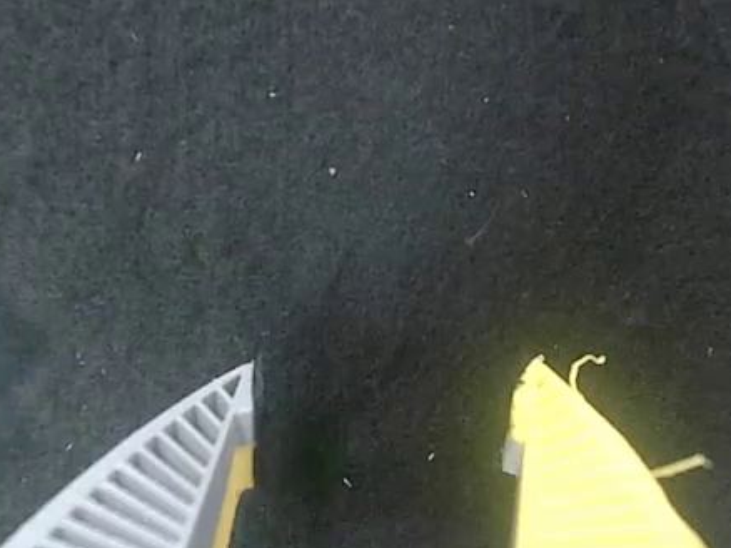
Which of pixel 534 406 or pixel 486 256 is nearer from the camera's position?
pixel 534 406

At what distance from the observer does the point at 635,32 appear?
0.526ft

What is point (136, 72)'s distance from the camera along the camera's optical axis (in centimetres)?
14.5

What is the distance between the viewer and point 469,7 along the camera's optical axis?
156mm

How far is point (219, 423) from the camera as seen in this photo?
0.378 ft

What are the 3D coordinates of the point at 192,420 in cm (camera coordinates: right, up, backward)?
(-2.7, -2.3, -11.7)

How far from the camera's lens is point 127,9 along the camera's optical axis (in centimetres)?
14.5

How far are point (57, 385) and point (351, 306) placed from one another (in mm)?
57

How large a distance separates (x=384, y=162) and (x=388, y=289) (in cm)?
2.5

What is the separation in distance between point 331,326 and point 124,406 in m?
0.042

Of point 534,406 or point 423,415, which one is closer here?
point 534,406

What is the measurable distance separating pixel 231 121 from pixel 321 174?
2.0 cm

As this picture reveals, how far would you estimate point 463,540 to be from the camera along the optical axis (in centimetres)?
14.7

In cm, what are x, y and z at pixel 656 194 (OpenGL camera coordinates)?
(6.0, 1.6, -15.8)

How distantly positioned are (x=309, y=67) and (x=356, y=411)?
2.68 inches

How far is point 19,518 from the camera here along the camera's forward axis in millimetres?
137

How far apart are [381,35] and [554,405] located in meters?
0.080

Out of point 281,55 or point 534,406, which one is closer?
point 534,406

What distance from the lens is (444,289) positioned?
0.151 metres

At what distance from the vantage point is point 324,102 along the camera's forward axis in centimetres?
15.0

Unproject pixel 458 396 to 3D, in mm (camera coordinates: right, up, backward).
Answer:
(18, -24, -149)
